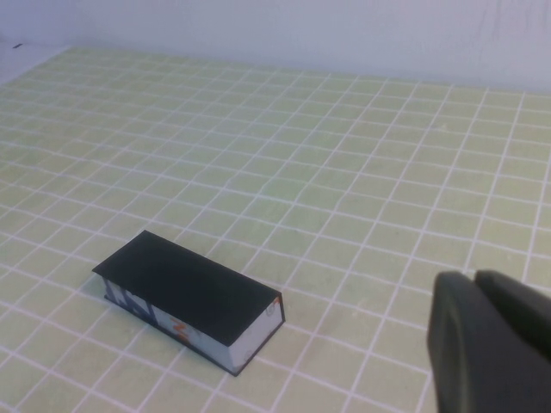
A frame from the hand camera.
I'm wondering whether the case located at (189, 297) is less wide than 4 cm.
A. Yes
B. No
B.
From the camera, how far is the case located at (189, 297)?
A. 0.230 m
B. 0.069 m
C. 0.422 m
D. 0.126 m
C.
